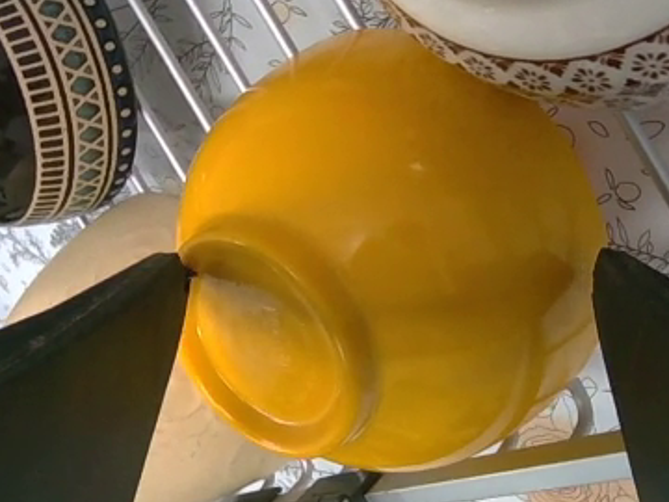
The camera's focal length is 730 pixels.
Pick whichever of the beige bowl at <197, 460> and the orange-yellow bowl at <391, 227> is closer to the fingertips.
=> orange-yellow bowl
Depth reading at the dish rack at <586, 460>? Answer in mm. Digits only.
=> 159
Tell me which way, left or right, the TCP should go for the dish rack.
=> right
